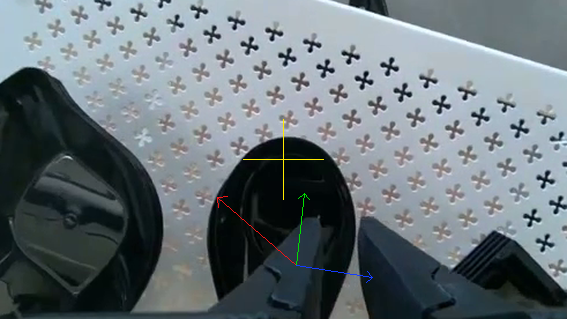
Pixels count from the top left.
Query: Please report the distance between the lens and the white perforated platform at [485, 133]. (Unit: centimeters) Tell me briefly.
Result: Maybe 14.2 cm.
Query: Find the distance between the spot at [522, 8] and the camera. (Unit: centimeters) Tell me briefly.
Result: Roughly 28.2 cm from the viewpoint.
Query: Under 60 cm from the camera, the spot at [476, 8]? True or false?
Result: true
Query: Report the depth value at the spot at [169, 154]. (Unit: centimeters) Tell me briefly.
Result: The camera is 15.8 cm from the spot at [169, 154].
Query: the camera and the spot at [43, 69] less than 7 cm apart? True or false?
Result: false
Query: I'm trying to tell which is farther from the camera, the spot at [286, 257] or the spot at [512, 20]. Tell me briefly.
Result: The spot at [512, 20] is deeper.
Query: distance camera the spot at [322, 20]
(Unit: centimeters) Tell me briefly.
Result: I'd say 14.9 cm.
